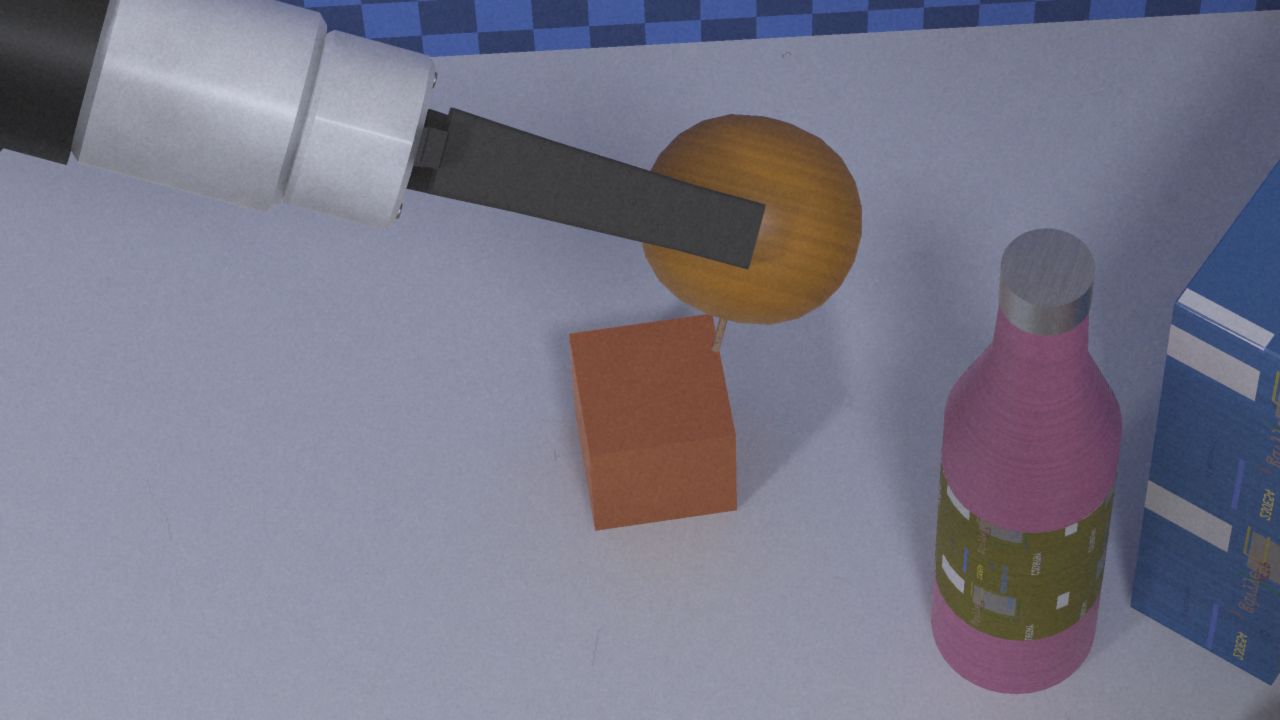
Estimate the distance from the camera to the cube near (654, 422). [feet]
5.0

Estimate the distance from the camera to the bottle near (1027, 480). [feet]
4.5

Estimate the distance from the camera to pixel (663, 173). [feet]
4.1

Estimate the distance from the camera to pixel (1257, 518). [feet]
4.7

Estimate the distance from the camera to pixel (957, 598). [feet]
4.8

